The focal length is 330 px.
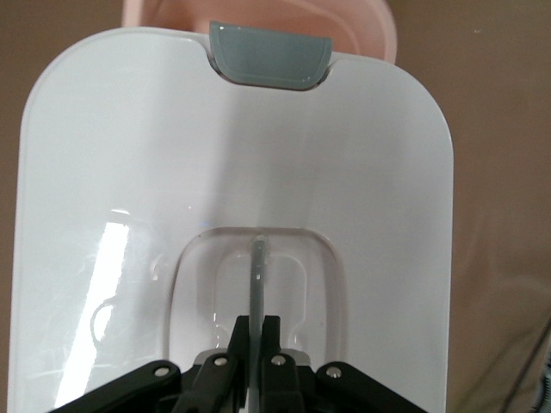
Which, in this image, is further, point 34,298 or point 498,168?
point 498,168

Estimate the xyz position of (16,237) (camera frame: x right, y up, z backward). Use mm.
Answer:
(-116, -12, -147)

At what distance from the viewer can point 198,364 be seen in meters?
0.123

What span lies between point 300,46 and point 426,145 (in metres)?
0.086

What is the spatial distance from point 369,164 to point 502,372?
0.642 metres

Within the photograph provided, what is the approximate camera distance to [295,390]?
0.313 feet

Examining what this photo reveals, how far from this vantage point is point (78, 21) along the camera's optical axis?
36.7 cm

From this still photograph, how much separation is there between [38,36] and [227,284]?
374 millimetres

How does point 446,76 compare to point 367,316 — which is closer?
point 367,316

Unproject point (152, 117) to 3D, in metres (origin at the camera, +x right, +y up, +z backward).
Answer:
(-0.062, 0.046, -0.165)

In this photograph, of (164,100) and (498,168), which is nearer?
(164,100)

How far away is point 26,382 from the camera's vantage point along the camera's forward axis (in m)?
0.147

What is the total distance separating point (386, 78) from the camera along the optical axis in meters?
0.175

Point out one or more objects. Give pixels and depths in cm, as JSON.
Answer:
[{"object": "lid", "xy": [120, 198], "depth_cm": 16.5}, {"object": "grey clip", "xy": [270, 61], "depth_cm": 16.5}]

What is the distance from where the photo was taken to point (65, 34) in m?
0.366

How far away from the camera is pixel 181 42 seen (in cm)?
16.1

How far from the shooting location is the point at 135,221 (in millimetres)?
167

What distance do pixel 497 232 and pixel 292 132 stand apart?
0.525 metres
